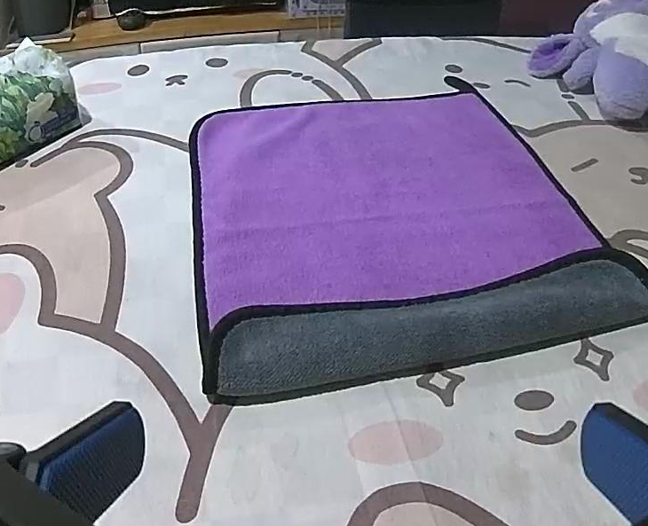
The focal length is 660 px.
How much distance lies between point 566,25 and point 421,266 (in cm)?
197.0

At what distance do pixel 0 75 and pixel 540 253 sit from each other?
47.5cm

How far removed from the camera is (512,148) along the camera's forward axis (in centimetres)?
56.6

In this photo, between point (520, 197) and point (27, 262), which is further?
point (520, 197)

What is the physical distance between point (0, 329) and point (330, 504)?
242mm

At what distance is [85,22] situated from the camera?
2167 mm

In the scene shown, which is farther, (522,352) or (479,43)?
(479,43)

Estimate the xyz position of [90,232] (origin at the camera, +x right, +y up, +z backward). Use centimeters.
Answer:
(-17.4, 2.2, -47.4)

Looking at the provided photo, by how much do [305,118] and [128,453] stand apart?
49.4 cm

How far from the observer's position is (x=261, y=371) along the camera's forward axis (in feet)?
1.181

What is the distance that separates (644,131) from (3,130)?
0.613 m

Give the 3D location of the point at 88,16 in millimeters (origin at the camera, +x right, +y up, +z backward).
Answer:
(-865, 888, -2187)

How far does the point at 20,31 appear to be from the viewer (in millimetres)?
2089

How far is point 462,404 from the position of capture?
14.19 inches

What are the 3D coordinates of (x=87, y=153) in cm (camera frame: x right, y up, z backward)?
(-21.1, 9.6, -55.9)

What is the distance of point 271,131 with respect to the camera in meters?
0.575

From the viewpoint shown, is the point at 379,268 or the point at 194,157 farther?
the point at 194,157

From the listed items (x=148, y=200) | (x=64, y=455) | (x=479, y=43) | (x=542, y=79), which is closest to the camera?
(x=64, y=455)

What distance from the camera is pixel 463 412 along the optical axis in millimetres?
356

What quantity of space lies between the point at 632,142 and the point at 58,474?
0.617 meters

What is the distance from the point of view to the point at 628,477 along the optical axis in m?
0.117

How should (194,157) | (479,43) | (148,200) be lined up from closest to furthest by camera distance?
(148,200)
(194,157)
(479,43)

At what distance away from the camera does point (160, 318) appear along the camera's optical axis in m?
0.408
